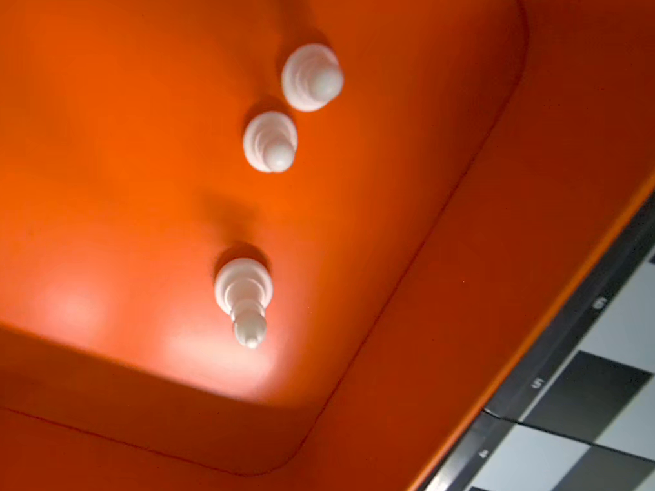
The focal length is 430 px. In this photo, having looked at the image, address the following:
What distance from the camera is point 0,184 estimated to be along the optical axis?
0.384 feet

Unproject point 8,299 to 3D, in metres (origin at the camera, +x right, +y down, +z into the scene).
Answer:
(-0.111, 0.017, 0.130)

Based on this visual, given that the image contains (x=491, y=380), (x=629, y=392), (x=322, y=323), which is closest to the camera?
(x=491, y=380)

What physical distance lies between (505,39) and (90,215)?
0.424ft

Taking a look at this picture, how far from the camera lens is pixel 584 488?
0.669ft

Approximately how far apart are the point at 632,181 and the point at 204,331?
0.118m

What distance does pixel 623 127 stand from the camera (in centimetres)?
11.1

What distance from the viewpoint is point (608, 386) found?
0.184 metres

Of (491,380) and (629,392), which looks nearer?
(491,380)

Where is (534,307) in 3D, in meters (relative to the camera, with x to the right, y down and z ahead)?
(0.043, 0.014, 0.112)

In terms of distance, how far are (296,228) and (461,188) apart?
0.167 feet

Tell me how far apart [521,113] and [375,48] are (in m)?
0.043

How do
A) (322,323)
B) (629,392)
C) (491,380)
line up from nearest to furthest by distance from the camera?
(491,380), (322,323), (629,392)

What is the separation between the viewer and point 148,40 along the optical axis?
11.7cm

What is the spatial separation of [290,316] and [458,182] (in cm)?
6.6

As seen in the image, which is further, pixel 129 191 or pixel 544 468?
pixel 544 468

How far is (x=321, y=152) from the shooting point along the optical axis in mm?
141

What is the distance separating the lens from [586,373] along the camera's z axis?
18.0 cm

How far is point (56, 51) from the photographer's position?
4.38 inches

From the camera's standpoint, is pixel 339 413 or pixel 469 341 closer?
pixel 469 341

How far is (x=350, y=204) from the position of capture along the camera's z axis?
14.9cm

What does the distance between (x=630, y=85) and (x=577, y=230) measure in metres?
0.028

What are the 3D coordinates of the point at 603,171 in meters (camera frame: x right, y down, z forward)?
(0.054, -0.013, 0.111)
